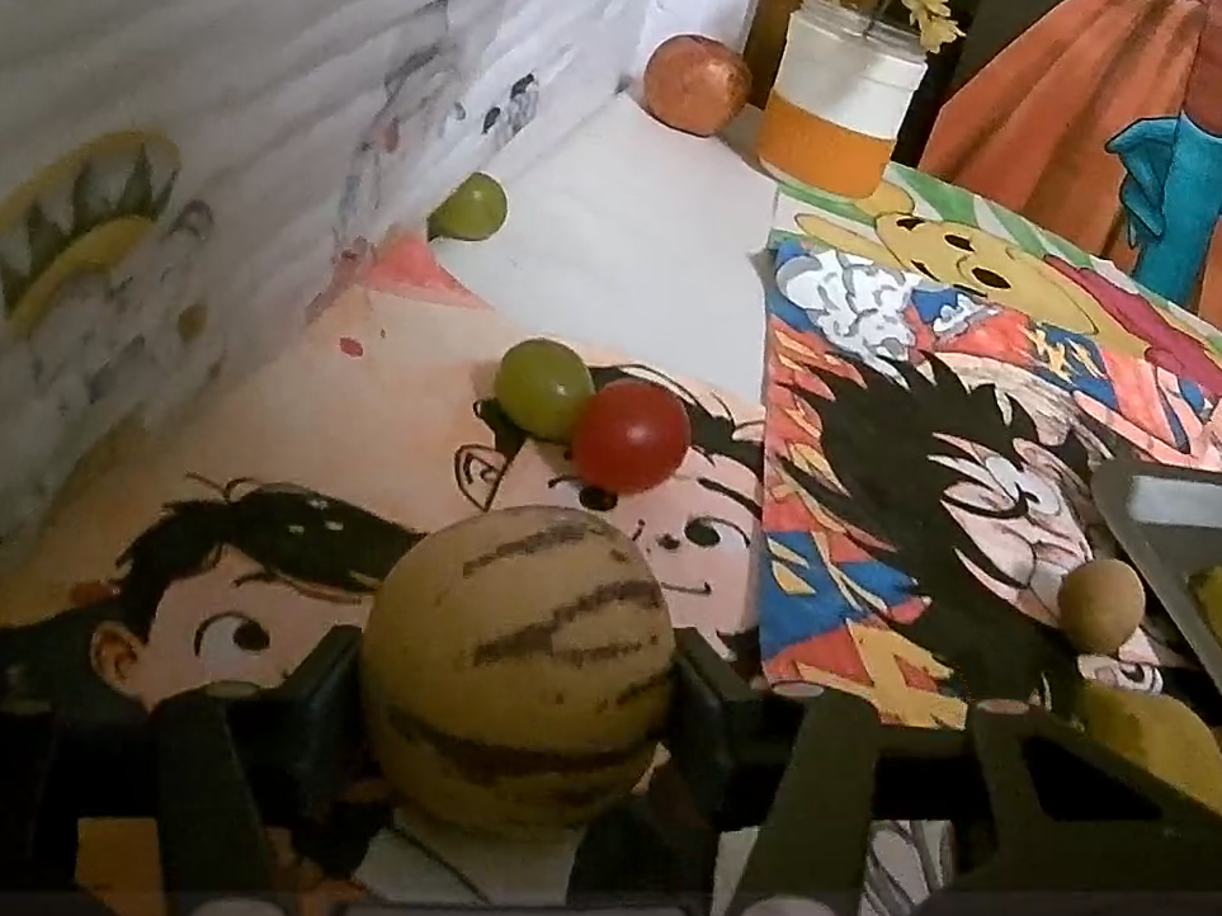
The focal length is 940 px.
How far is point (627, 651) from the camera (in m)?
0.123
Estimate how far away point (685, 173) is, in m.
0.473
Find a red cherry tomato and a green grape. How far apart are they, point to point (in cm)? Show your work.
Red cherry tomato: pixel (633, 438), depth ≈ 22.6 cm
Green grape: pixel (542, 381), depth ≈ 23.9 cm
Gap across the image ≈ 2.6 cm
Depth gap = 23.9 - 22.6 = 1.3 cm
Distance = √(gap across the image² + depth gap²) = √(2.6² + 1.3²) = 2.9 cm
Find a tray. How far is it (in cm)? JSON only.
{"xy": [1176, 524], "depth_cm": 29.4}
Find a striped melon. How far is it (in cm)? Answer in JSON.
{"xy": [520, 632], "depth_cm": 12.1}
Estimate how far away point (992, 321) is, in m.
0.363
